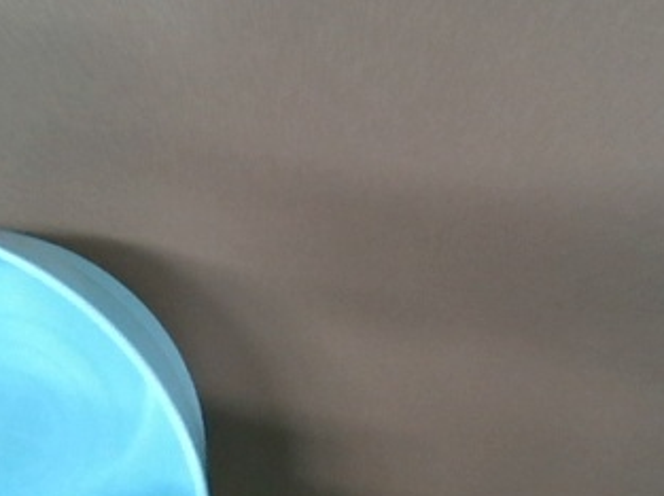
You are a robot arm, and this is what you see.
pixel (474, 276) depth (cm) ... 18.1
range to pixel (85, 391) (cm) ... 18.6
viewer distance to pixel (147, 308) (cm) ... 18.7
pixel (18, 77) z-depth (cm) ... 17.9
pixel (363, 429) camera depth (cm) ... 18.9
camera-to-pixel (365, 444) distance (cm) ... 19.0
